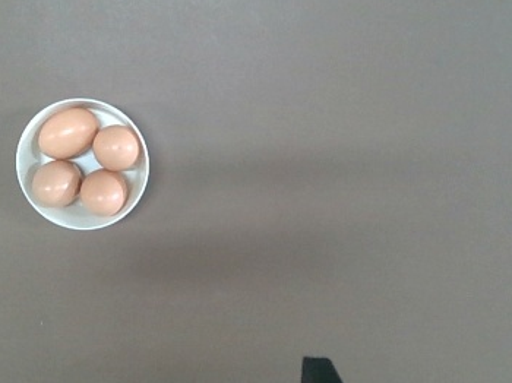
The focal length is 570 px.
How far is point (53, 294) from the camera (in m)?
0.575
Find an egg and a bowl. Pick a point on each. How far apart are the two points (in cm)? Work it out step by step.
Egg: at (68, 132), depth: about 50.8 cm
Bowl: at (75, 215), depth: about 52.2 cm
Offset across the image: about 7.6 cm
Depth offset = 52.2 - 50.8 = 1.4 cm
Straight-line distance = sqrt(offset across the image^2 + depth offset^2) = sqrt(7.6^2 + 1.4^2) = 7.7 cm
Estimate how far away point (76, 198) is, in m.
0.527
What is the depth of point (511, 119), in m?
0.537
